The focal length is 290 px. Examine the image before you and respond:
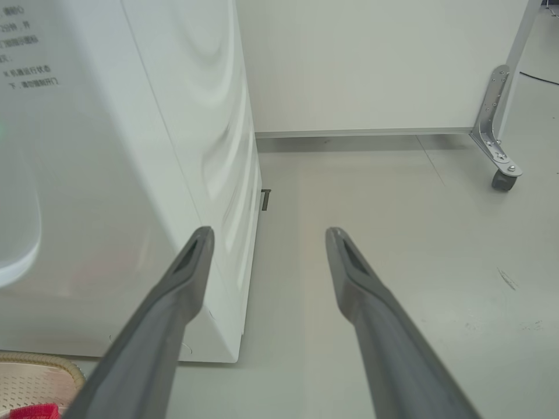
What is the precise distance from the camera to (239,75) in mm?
465

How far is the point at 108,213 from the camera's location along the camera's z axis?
19.0 cm

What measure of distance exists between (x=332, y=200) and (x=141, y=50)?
0.548 m

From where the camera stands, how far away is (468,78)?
0.658 metres

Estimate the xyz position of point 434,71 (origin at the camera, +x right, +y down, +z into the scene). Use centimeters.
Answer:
(34.5, -30.7, 65.1)

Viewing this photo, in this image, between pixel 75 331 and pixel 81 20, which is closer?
pixel 81 20

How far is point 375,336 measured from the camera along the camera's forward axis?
69 mm

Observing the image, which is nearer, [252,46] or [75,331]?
[75,331]

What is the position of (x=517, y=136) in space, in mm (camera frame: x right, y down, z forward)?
(668, -205, 825)

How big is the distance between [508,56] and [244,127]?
0.597 m

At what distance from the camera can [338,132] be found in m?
0.765

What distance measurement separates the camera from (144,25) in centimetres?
17.1

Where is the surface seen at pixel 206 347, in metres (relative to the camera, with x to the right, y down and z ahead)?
(-0.093, 0.176, 0.355)

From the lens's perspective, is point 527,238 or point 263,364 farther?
point 527,238

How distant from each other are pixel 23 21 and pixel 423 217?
66.0 cm

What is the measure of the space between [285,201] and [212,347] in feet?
1.273

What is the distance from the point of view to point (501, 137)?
83.1 centimetres

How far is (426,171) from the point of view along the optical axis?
0.736m

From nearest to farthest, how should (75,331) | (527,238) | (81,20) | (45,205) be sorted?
1. (81,20)
2. (45,205)
3. (75,331)
4. (527,238)

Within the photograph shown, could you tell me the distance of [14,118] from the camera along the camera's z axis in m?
0.141

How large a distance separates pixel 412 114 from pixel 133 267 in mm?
727

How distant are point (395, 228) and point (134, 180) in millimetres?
540

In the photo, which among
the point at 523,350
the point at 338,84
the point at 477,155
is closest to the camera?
the point at 523,350
